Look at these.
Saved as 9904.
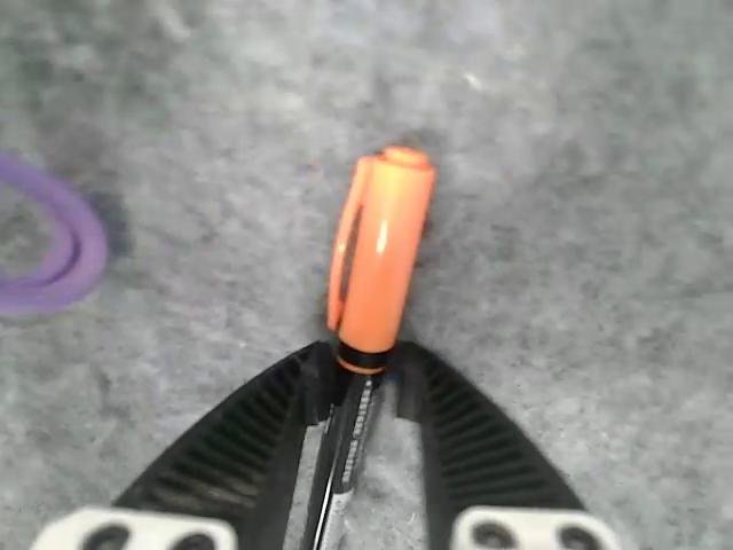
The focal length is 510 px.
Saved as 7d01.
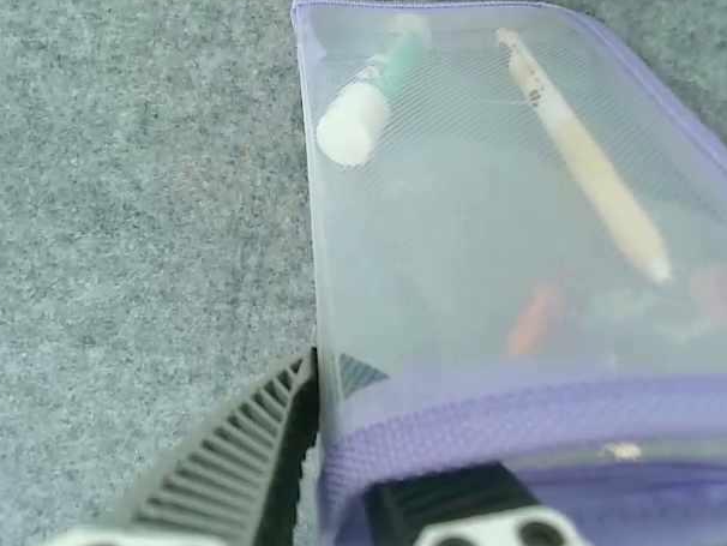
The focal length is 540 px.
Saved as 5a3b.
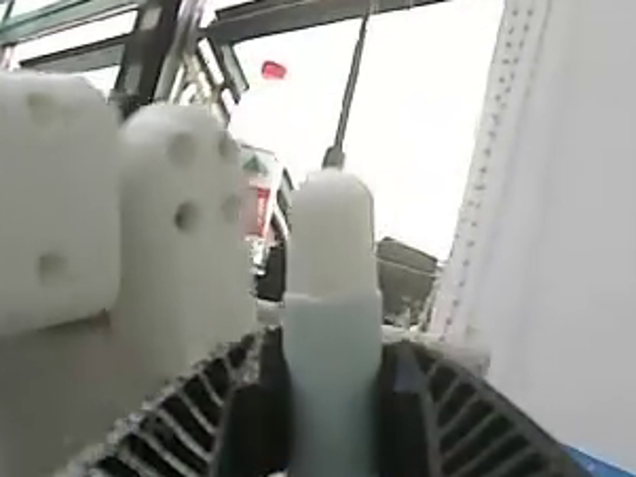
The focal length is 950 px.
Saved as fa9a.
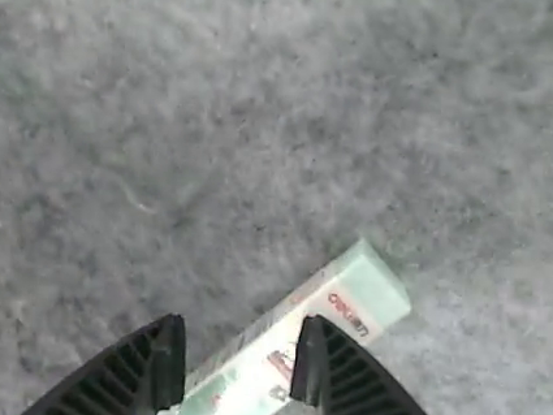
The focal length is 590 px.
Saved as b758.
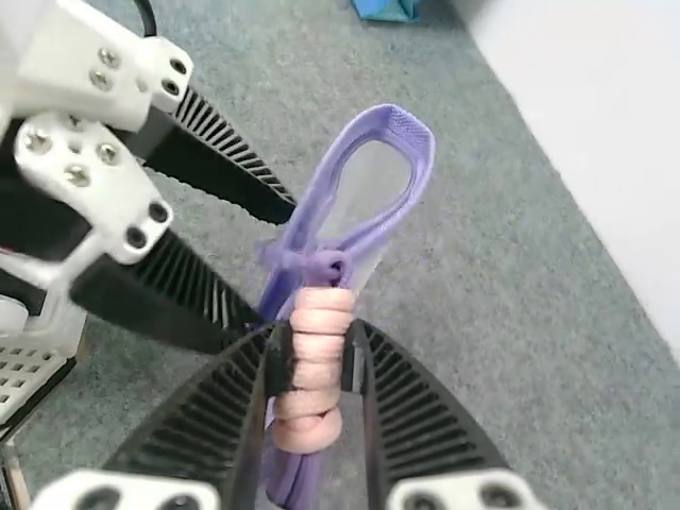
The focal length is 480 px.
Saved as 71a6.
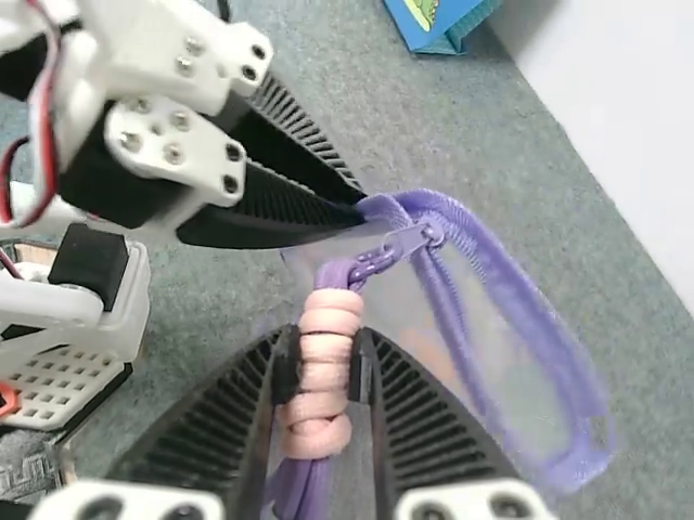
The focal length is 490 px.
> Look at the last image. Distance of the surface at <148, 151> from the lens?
12.3 cm.
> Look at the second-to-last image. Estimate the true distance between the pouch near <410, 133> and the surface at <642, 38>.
36.2 cm.
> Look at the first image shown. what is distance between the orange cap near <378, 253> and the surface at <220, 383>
5.9 cm.
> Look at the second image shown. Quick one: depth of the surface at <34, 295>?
24.4 cm.
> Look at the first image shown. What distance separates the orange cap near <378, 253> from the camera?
12.2 cm.
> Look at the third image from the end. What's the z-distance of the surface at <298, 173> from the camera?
14.0 cm.
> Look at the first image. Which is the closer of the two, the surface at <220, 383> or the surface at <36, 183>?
The surface at <36, 183>.
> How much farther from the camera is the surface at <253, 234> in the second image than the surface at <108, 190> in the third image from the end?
9.8 cm.
